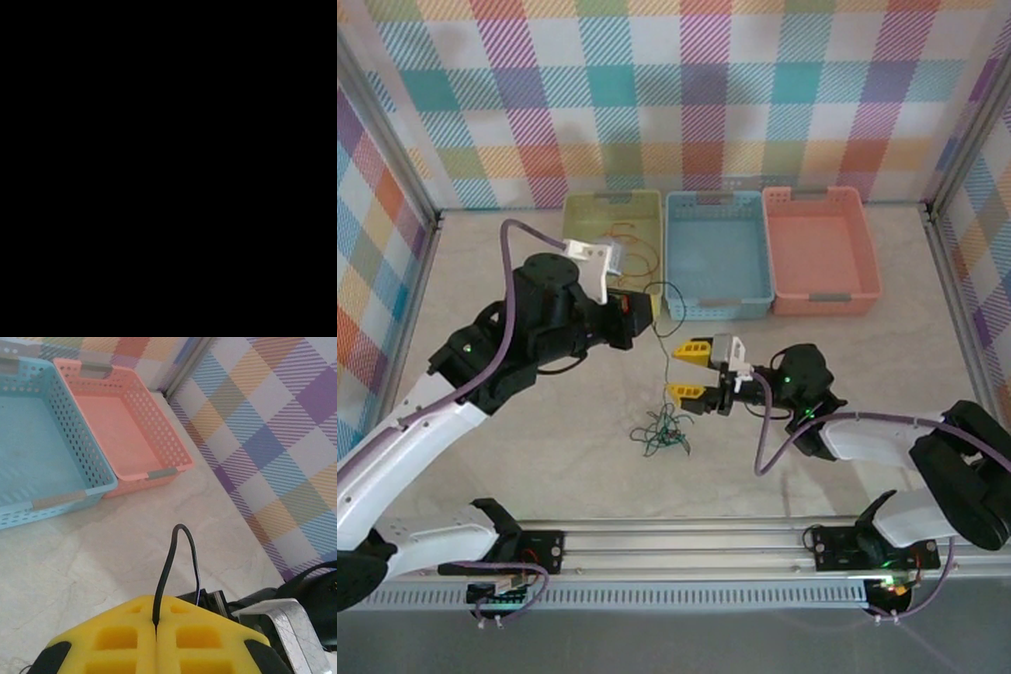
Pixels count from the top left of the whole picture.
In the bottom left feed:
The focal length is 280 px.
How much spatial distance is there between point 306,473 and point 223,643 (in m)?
0.70

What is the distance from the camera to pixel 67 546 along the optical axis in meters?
0.43

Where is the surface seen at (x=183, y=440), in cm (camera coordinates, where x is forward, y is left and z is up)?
(77.4, -4.1, 18.3)

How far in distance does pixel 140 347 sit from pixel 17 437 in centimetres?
40.2

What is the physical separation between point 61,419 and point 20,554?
0.904 feet

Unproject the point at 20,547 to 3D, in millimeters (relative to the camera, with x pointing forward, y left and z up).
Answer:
(392, 219, -63)

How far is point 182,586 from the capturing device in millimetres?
518

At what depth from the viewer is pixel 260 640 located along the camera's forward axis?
0.07m

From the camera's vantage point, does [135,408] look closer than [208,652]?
No

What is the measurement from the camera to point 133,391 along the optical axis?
26.34 inches

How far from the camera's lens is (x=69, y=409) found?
1.644 feet

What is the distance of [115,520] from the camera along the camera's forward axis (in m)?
0.51

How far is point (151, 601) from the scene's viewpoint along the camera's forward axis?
0.285 ft

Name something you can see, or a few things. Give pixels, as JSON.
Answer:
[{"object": "black cable", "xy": [173, 542]}]

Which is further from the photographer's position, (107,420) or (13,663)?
(107,420)

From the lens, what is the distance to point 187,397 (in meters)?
0.87

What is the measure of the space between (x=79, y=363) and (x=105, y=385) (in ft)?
0.32

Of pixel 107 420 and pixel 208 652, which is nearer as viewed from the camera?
pixel 208 652
